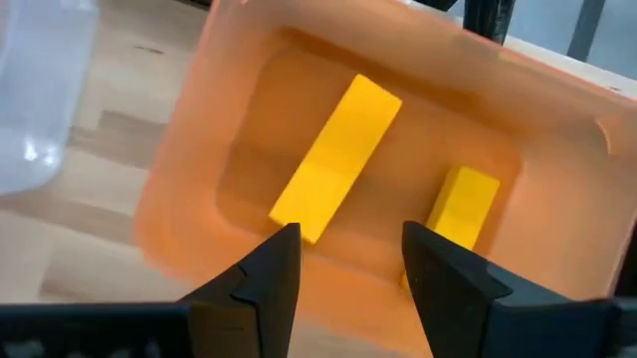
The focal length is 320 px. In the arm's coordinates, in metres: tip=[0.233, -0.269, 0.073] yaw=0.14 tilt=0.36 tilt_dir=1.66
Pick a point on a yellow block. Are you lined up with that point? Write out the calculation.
Yellow block: at (321, 182)
Spot straight below the gripper: (339, 211)
Gap right in the picture ≈ -0.011 m
Gap up in the picture ≈ 0.018 m
Picture right, in the arm's axes = (cos(yaw), sin(yaw)) = (cos(0.14), sin(0.14)) = (0.990, 0.140)
Picture up, in the arm's axes = (-sin(yaw), cos(yaw)) = (-0.140, 0.990)
Move = gap right × picture right + gap up × picture up = -0.011 × (0.990, 0.140) + 0.018 × (-0.140, 0.990) = (-0.013, 0.016) m
New position = tip + move = (0.233, -0.269) + (-0.013, 0.016) = (0.220, -0.253) m
Distance to move = √((-0.013)² + 0.016²) = 0.021 m
Lined up (within 0.02 m)? 0.021 ≥ 0.02, so no
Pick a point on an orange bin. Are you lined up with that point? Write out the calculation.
Orange bin: at (499, 115)
Spot straight below the gripper: (339, 211)
Gap right in the picture ≈ 0.091 m
Gap up in the picture ≈ 0.057 m
Picture right, in the arm's axes = (cos(yaw), sin(yaw)) = (cos(0.14), sin(0.14)) = (0.990, 0.140)
Picture up, in the arm's axes = (-sin(yaw), cos(yaw)) = (-0.140, 0.990)
Move = gap right × picture right + gap up × picture up = 0.091 × (0.990, 0.140) + 0.057 × (-0.140, 0.990) = (0.082, 0.069) m
New position = tip + move = (0.233, -0.269) + (0.082, 0.069) = (0.315, -0.200) m
Distance to move = √(0.082² + 0.069²) = 0.107 m
Lined up (within 0.02 m)? 0.107 ≥ 0.02, so no
